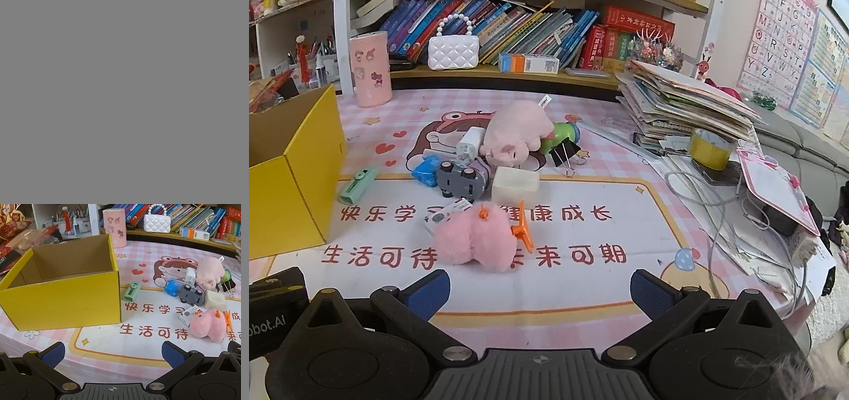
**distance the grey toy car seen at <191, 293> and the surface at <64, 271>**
380 mm

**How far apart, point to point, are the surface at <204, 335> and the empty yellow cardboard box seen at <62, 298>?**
279 mm

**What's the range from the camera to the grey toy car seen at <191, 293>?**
323 mm

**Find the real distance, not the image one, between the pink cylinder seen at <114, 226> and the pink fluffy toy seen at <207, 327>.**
497 mm

